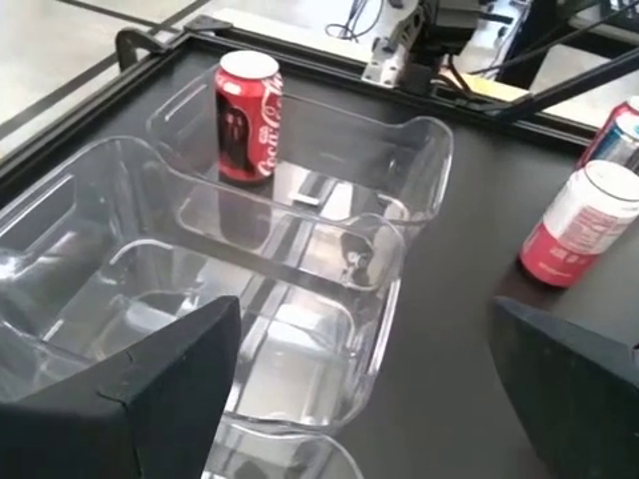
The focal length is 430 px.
If the red cola can near [248, 79] were nudged slightly to the left in the image, would the gap between it and the raspberry can near [597, 205] in the photo shrink? -> No.
In a horizontally flipped print of this photo, which half, left or right, should you tell a friend to check for the raspberry can near [597, 205]? -> Left.
